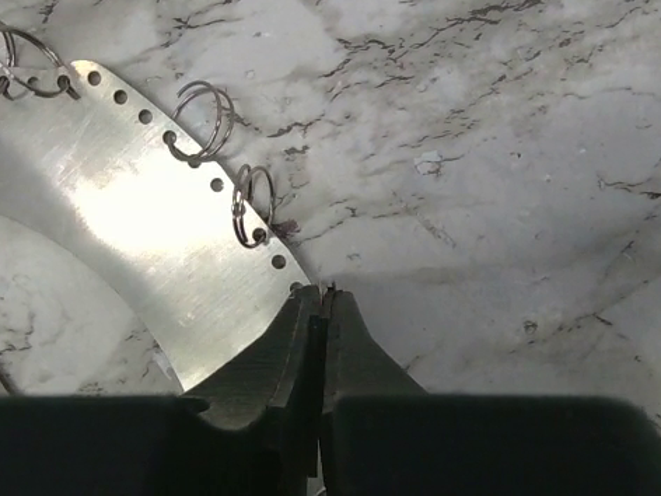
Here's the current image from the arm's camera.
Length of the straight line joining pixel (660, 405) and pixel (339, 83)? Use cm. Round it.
Roughly 13 centimeters.
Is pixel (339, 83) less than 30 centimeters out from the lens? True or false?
True.
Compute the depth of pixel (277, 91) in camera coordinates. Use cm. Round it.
Roughly 16 centimeters.
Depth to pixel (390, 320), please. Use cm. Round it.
Roughly 16 centimeters.
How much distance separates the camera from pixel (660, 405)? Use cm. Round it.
Roughly 16 centimeters.
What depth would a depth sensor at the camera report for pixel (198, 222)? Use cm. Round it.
Roughly 16 centimeters.
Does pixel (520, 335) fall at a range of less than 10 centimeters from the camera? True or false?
False.
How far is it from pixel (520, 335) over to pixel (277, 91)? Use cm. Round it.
Roughly 10 centimeters.
